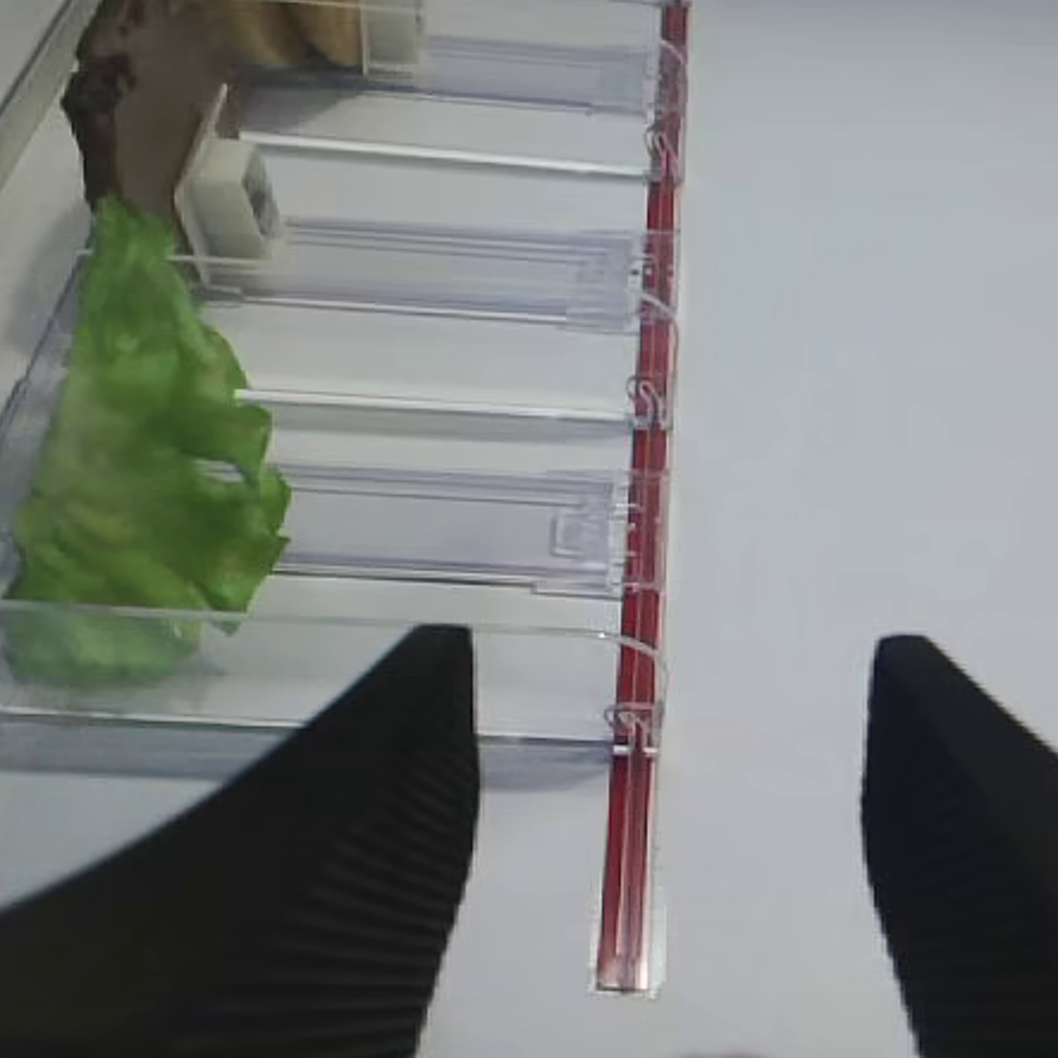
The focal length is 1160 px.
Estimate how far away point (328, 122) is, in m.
0.44
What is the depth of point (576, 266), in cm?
40.1
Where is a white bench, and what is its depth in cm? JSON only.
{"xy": [966, 268], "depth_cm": 41.4}
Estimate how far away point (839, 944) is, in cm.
27.3
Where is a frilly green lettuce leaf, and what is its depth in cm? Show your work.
Pixel: (144, 474)
Endpoints: (49, 430), (290, 490)
Size in pixels = sqrt((290 - 49)^2 + (490 - 430)^2) = 248 px
Actual size ≈ 6.0 cm
Depth = focal length * actual size / size in pixels = 1160 * 6.0 / 248 = 28.1 cm
